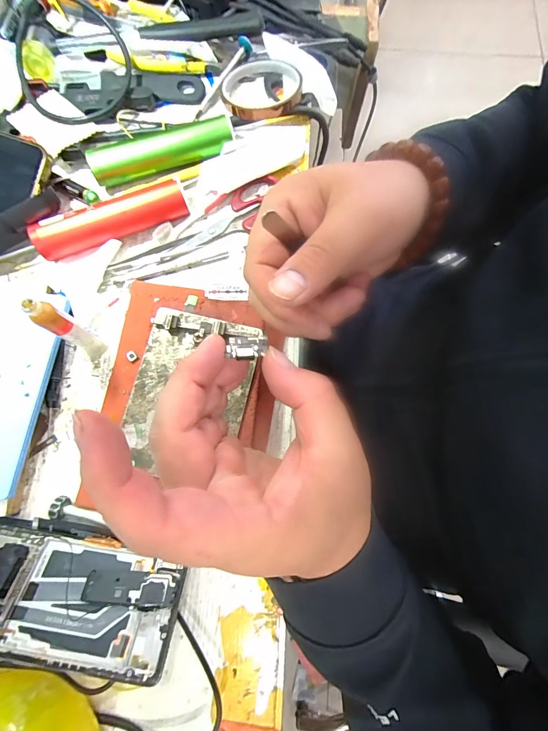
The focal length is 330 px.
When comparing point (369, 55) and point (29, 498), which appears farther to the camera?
point (369, 55)

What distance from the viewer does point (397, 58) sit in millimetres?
1384

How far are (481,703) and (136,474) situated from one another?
0.235m

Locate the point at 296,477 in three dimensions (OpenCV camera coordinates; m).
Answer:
(0.010, 0.048, 0.145)

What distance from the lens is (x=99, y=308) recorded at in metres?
0.318

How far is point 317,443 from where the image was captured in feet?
0.496

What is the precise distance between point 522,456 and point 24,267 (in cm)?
43.0

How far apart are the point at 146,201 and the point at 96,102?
0.149 metres

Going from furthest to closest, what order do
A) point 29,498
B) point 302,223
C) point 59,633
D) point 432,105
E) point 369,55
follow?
point 432,105 > point 369,55 > point 29,498 > point 59,633 > point 302,223

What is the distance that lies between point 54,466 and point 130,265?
19.3 cm

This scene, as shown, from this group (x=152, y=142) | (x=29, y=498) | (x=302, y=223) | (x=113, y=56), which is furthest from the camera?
(x=113, y=56)

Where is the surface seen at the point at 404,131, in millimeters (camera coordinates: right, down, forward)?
(569, -1020, 1458)

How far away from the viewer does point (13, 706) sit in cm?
20.8

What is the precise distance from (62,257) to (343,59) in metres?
0.401

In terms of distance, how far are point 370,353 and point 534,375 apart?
0.196m

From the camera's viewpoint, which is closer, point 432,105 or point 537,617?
point 537,617

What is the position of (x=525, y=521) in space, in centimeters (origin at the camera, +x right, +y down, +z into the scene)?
(12.6, 7.8, 16.8)

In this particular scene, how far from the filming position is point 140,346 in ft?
0.998

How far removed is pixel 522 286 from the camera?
0.188 m

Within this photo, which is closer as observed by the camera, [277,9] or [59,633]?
[59,633]

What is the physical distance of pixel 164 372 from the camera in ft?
0.875

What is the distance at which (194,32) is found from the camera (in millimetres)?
365

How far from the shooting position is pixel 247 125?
36.5 cm
